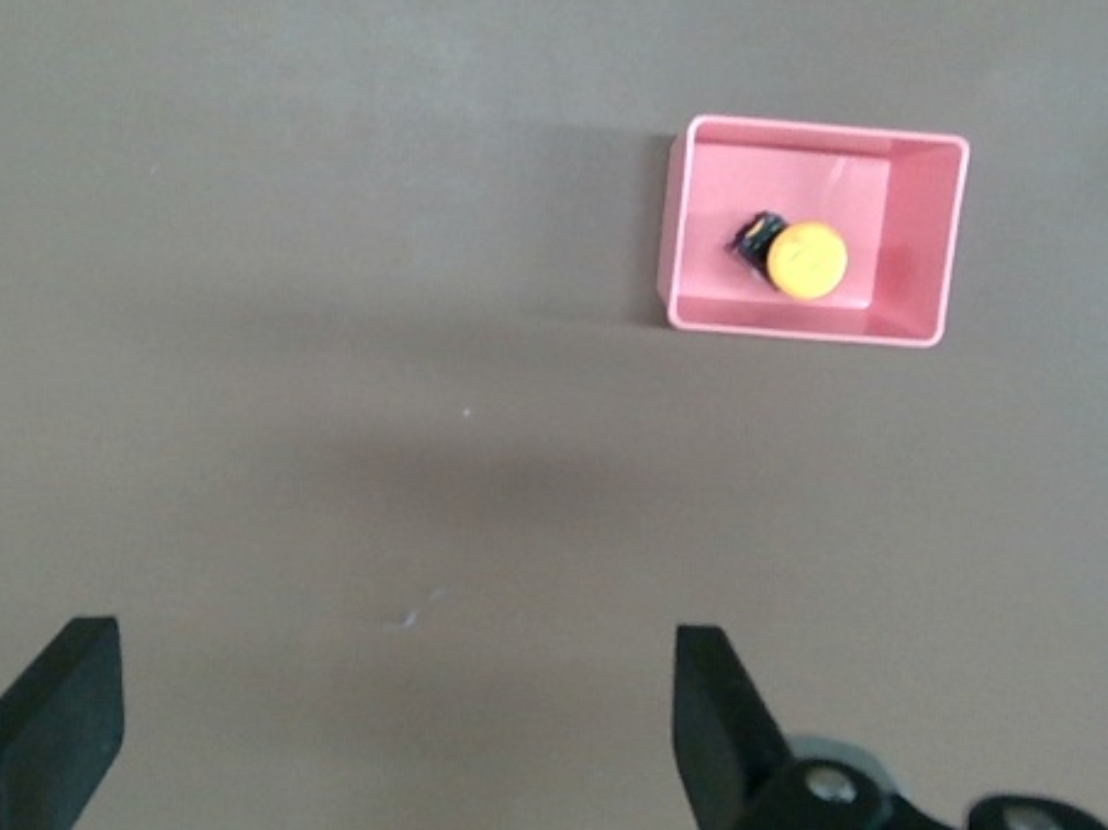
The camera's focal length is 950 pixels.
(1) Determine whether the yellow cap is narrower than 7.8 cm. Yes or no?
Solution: Yes.
